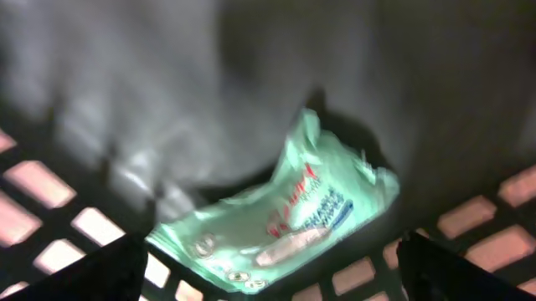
The side offset from the fingertips to the snack bag near (246, 239) works out to 11 millimeters to the left.
The snack bag near (246, 239) lies ahead of the gripper tips, along the gripper axis, by 35 millimeters.
